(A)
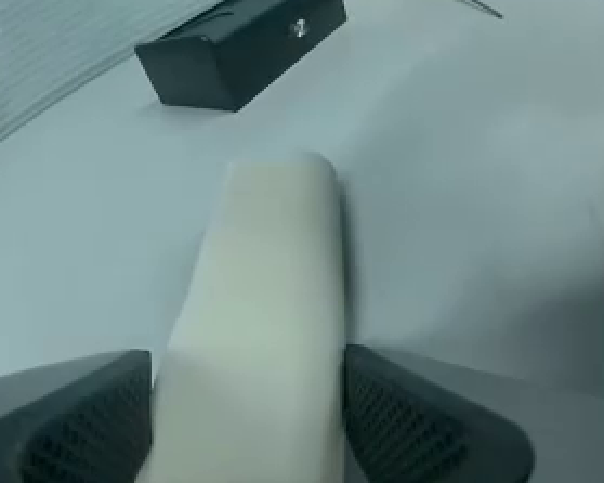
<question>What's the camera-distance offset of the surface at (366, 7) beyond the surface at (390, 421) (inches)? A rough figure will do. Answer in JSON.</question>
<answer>{"estimate_in": 14}</answer>
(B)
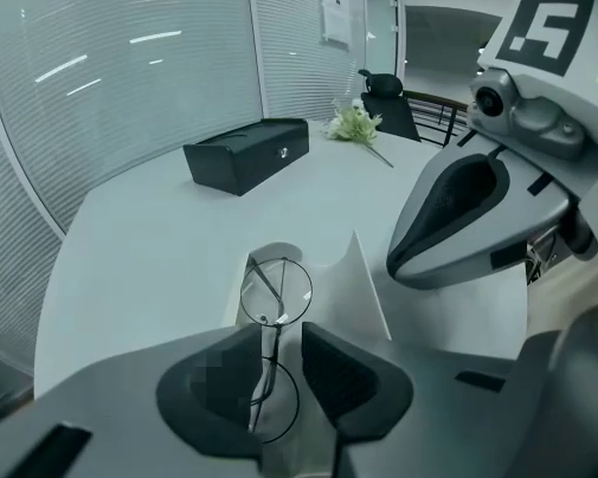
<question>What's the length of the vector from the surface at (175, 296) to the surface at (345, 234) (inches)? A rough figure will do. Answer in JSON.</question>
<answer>{"estimate_in": 8}</answer>
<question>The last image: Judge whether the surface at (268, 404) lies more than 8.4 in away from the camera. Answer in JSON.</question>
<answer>{"estimate": false}</answer>
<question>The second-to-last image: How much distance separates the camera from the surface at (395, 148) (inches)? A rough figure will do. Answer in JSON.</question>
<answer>{"estimate_in": 9}</answer>
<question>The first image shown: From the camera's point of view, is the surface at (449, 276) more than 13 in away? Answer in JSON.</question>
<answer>{"estimate": false}</answer>
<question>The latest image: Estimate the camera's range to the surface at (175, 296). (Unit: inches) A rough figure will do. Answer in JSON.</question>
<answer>{"estimate_in": 6}</answer>
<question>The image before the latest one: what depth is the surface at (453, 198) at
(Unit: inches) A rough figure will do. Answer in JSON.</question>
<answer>{"estimate_in": 7}</answer>
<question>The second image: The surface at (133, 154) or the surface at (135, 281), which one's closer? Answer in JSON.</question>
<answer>{"estimate": "surface at (135, 281)"}</answer>
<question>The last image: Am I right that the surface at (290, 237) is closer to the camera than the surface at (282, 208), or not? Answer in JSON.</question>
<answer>{"estimate": true}</answer>
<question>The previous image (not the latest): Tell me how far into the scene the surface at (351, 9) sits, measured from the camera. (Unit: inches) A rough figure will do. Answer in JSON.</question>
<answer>{"estimate_in": 17}</answer>
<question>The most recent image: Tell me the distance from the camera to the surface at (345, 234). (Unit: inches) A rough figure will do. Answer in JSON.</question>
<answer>{"estimate_in": 9}</answer>
